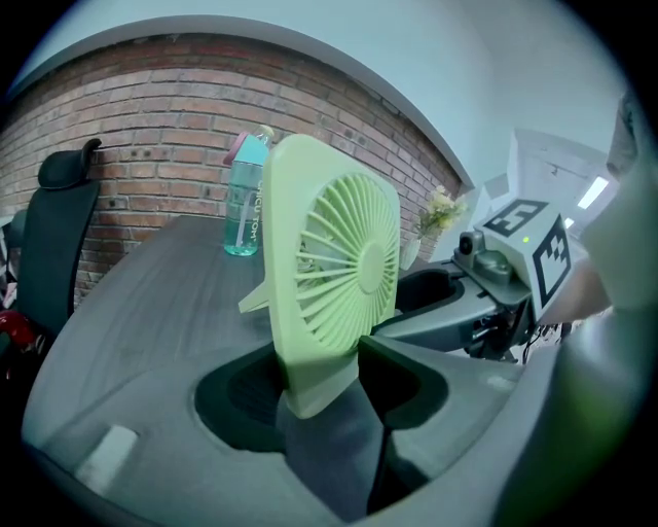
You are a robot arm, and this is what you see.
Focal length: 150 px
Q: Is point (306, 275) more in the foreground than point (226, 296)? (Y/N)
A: Y
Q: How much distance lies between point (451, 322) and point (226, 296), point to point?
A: 26.3 cm
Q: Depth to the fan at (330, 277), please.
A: 7.9 cm
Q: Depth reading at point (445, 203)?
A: 42.0 cm
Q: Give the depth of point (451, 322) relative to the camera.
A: 8.2 cm
